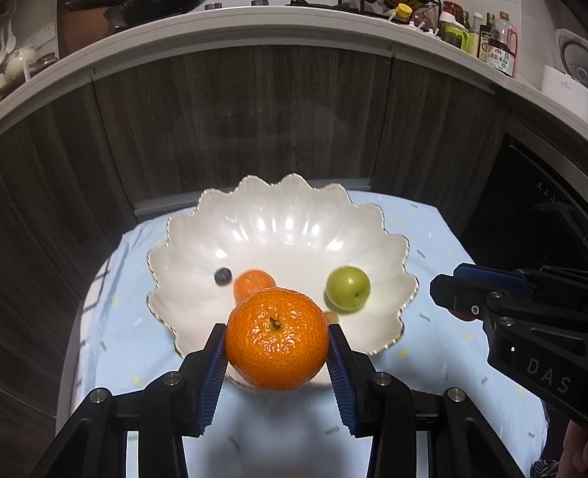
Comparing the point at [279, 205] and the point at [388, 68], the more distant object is the point at [388, 68].
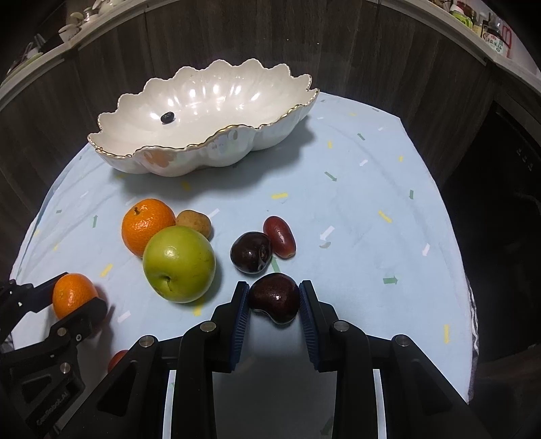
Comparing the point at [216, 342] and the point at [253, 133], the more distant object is the point at [253, 133].
